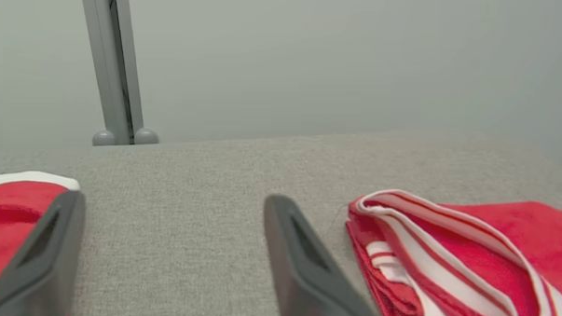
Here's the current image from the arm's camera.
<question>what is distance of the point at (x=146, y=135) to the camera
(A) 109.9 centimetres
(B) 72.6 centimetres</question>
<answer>B</answer>
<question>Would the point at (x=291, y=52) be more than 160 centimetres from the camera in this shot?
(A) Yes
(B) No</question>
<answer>B</answer>
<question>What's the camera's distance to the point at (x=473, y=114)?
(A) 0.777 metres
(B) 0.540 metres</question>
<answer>A</answer>
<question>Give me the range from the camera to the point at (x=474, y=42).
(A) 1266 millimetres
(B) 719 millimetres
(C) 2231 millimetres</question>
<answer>B</answer>
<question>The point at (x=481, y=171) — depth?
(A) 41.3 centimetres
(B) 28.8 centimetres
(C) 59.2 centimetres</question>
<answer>A</answer>
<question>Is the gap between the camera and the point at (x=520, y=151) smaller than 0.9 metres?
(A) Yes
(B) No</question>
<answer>A</answer>
